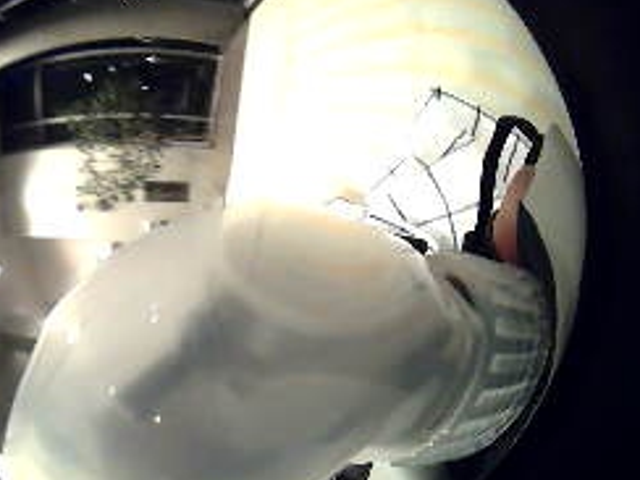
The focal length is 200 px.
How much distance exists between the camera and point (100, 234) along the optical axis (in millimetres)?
1695

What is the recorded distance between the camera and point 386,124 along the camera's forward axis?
0.889ft

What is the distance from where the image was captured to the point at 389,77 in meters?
0.25

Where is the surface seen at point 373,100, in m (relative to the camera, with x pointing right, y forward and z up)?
(0.098, 0.280, 0.204)

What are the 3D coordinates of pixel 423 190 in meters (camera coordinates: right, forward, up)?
(0.126, 0.239, 0.055)

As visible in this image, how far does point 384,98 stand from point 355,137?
3.03 inches

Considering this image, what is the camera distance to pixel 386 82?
0.26 meters

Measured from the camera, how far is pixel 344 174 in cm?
33.8

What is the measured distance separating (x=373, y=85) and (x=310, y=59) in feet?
0.69

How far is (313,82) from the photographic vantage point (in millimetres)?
371

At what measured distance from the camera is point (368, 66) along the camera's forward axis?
273 mm

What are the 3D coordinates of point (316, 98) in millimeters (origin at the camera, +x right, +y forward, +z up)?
(13, 371, 287)

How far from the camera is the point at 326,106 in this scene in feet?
1.16

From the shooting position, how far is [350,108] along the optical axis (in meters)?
0.32
